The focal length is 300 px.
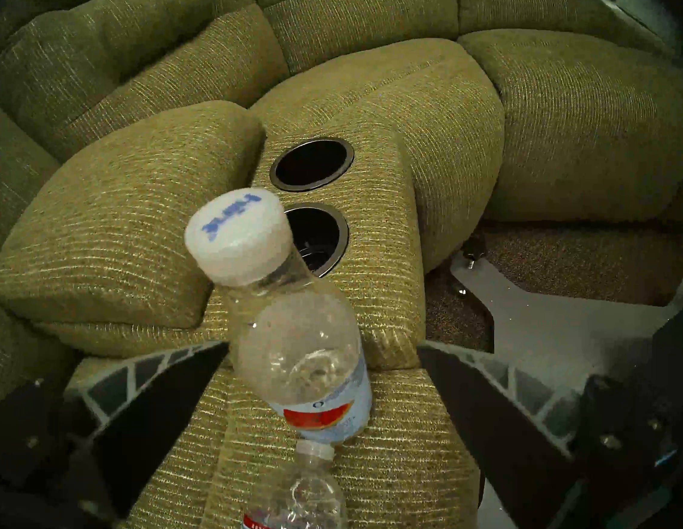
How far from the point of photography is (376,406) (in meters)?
0.24

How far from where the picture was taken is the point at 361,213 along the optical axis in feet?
0.95

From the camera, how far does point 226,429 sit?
0.25 meters

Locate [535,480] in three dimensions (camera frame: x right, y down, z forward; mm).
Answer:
(45, 49, 57)

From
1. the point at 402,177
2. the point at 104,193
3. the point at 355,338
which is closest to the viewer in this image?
the point at 355,338

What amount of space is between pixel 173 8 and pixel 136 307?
0.68 meters

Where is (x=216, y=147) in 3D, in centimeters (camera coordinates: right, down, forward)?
(-13.8, -13.1, 30.8)

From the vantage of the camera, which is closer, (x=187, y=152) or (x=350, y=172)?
(x=187, y=152)

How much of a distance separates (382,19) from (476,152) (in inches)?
22.12

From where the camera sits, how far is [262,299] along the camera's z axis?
4.22 inches

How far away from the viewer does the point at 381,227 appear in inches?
10.97

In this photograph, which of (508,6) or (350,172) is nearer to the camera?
(350,172)

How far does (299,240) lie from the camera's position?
0.33 meters

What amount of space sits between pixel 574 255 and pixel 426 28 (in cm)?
80.8

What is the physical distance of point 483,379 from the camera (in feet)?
0.26

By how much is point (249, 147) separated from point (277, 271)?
0.32 meters

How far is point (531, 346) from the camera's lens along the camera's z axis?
1.987ft

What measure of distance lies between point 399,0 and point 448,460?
107.3cm

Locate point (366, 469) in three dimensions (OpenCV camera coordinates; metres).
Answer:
(0.021, 0.155, 0.208)

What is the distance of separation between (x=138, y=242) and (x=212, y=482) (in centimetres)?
21.6

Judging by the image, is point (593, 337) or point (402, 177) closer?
point (402, 177)

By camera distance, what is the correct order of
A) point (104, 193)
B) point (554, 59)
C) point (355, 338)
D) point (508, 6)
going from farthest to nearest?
1. point (508, 6)
2. point (554, 59)
3. point (104, 193)
4. point (355, 338)

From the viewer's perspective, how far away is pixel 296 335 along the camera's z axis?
12.3 centimetres
